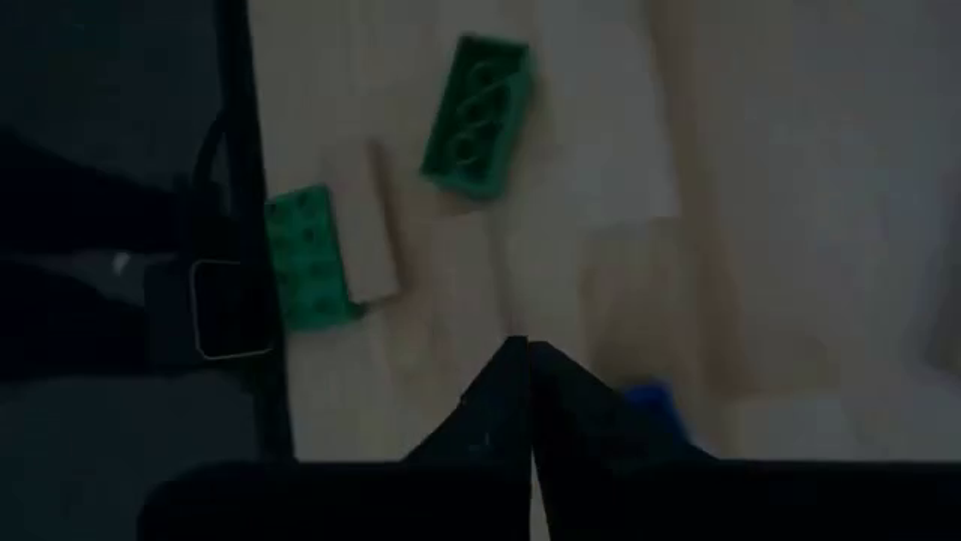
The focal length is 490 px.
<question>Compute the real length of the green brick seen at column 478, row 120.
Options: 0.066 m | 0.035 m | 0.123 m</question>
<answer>0.066 m</answer>
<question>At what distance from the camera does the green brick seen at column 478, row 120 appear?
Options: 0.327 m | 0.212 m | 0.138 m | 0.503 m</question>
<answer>0.212 m</answer>
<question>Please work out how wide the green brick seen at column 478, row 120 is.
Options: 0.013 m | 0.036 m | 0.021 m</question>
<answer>0.036 m</answer>
